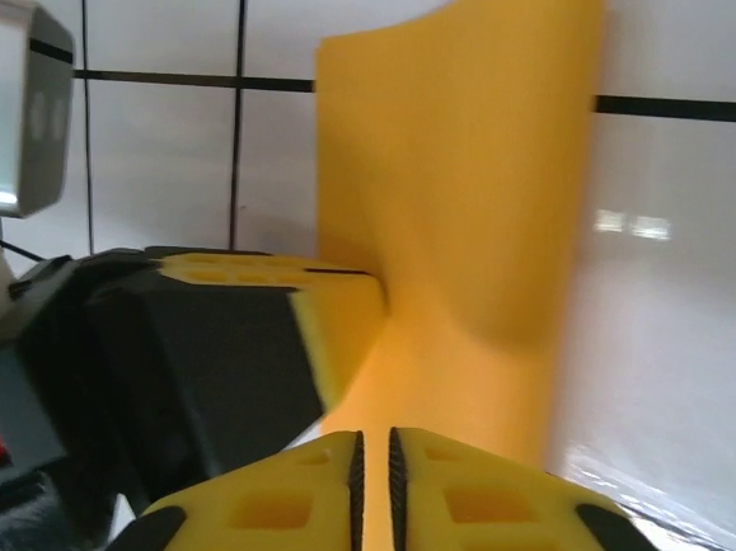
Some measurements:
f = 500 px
For this image, determine the depth of the surface at 92,55. [cm]
Around 22.1cm
In this picture, how far from the camera is the surface at 531,471? [cm]
Around 7.2cm
How much farther away does the surface at 172,59 sit than the surface at 357,328? [cm]
Around 5.0cm
Which lies at the greater depth: the surface at 75,536 or the surface at 606,288?
The surface at 606,288
Depth of the surface at 17,259 from the viewer? [cm]
Around 29.5cm
How far would I have to move to get from the surface at 92,55 to the surface at 357,328 in a straight line? [cm]
Around 18.3cm
